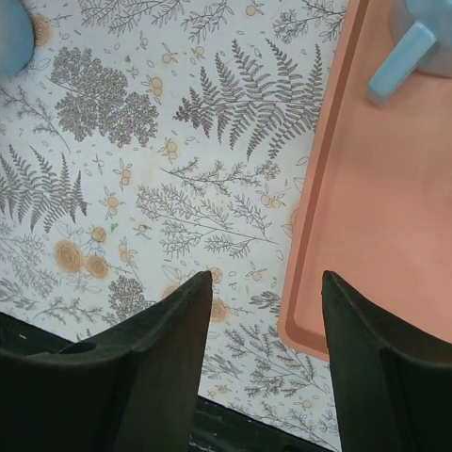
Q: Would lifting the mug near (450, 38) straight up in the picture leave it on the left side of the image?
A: no
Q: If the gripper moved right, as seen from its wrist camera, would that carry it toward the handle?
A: yes
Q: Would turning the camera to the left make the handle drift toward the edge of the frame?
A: yes
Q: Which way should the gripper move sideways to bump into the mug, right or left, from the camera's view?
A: right
